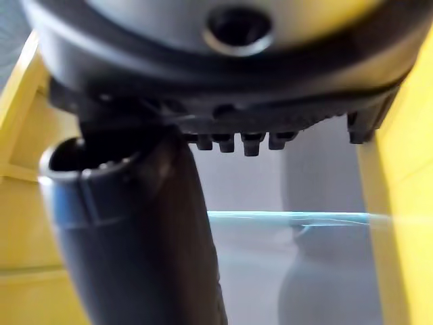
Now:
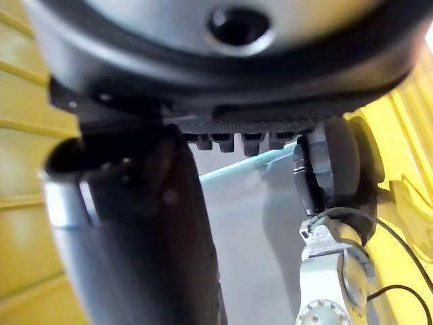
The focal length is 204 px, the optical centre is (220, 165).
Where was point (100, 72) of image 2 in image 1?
on the gripper
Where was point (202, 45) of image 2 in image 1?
moved
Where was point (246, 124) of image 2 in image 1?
on the gripper
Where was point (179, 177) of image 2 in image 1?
on the gripper
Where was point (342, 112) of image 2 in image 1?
on the gripper
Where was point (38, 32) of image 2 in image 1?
moved
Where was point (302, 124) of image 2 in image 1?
on the gripper
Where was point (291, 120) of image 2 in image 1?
on the gripper
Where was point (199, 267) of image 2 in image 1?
on the gripper
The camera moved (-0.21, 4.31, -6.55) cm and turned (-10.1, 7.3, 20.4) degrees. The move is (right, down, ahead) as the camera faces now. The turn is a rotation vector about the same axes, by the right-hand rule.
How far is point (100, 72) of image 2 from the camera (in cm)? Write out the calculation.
Same point in image 1: it moves with the camera, so can't triangulate
Depth by eye ≈ 4.7 cm
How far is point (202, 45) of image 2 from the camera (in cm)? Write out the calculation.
Same point in image 1: it moved, so can't triangulate
Depth by eye ≈ 4.4 cm
